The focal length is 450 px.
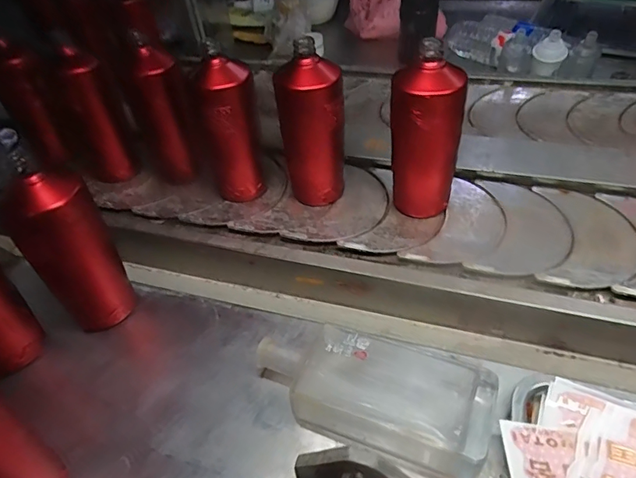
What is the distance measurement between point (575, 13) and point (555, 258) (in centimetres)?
89.0

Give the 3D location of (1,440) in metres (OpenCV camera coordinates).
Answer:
(-0.214, 0.136, 0.306)

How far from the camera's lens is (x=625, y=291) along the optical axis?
48.2cm

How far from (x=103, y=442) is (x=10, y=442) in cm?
12.8

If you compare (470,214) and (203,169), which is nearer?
(470,214)

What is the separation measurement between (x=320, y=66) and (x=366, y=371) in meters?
0.349

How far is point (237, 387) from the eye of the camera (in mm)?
467

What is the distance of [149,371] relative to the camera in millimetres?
493

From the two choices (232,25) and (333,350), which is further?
(232,25)

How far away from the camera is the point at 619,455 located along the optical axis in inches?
15.05

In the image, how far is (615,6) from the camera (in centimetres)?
109.6

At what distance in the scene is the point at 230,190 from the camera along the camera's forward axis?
0.655m

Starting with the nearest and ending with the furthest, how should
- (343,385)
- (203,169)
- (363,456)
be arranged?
(363,456) < (343,385) < (203,169)

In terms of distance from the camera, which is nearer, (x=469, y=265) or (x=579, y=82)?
(x=469, y=265)

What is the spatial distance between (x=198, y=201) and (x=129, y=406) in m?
0.320

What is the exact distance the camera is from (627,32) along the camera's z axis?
101.3 centimetres

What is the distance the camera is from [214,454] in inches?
16.53

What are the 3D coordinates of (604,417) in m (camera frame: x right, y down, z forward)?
(0.256, 0.160, 0.405)

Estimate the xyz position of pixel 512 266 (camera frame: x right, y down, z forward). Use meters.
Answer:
(0.225, 0.032, 0.524)

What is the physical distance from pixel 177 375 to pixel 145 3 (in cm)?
93.1

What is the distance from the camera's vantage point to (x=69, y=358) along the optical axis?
19.86 inches

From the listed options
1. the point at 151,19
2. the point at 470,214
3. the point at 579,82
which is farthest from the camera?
the point at 151,19

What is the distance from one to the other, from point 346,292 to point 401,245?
9.0 cm
